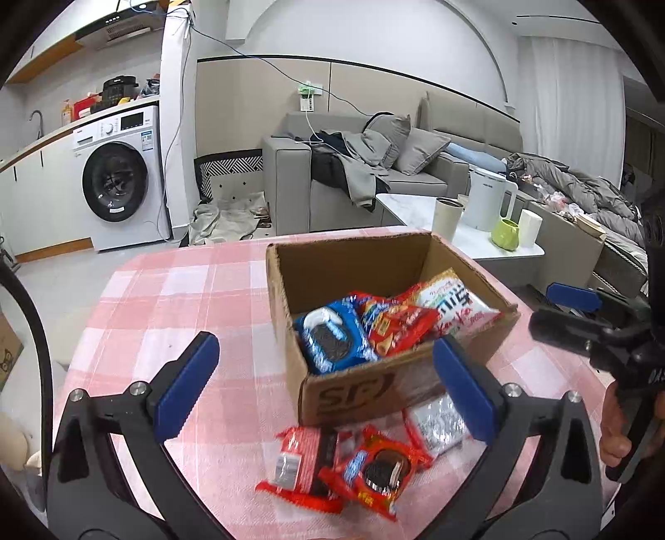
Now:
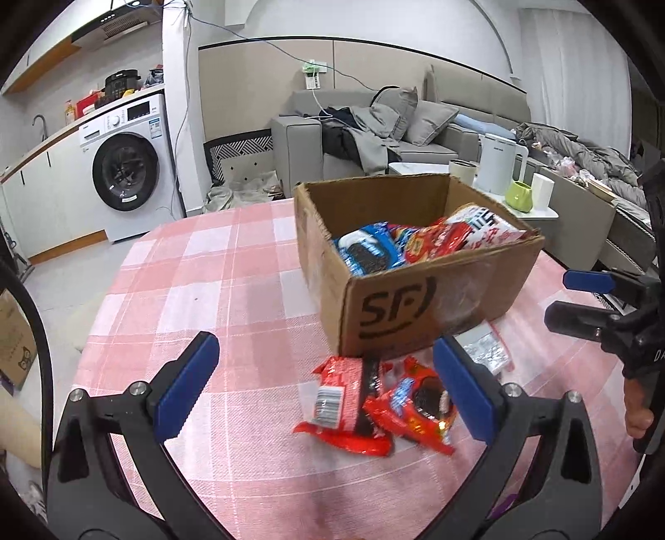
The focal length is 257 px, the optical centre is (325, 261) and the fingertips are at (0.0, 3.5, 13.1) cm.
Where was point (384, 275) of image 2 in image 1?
[340, 376]
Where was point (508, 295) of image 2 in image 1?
[481, 359]
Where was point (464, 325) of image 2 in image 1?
[427, 395]
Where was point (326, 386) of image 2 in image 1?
[286, 453]
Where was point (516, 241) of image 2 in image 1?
[488, 324]
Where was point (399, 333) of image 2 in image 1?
[358, 409]
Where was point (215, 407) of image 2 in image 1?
[187, 457]
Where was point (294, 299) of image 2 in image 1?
[264, 356]
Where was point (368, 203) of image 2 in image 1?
[340, 268]
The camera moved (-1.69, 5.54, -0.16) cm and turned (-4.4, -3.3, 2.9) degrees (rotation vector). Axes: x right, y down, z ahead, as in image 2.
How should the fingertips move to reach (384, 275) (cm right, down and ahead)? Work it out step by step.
Match in image 1: (340, 376)
Lens distortion: too large to triangulate
Depth ≈ 16.8 cm
Right of the camera = (x − centre x) × depth ÷ focal length = (384 − 325) × 16.8 ÷ 257 = 3.9 cm
Down from the camera = (y − centre y) × depth ÷ focal length = (275 − 261) × 16.8 ÷ 257 = 0.9 cm
Offset = (right, down, depth) − fingertips = (3.9, 0.9, 16.8) − (0.0, 3.5, 13.1) = (3.9, -2.6, 3.7) cm
Is that point where the fingertips would close? no
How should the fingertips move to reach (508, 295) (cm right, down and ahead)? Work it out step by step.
Match in image 1: (481, 359)
Lens distortion: too large to triangulate
Depth ≈ 23.5 cm
Right of the camera ≈ 20.8 cm
Down from the camera ≈ 4.0 cm
Offset = (right, down, depth) − fingertips = (20.8, 4.0, 23.5) − (0.0, 3.5, 13.1) = (20.8, 0.5, 10.4) cm
Is that point where the fingertips would close? no
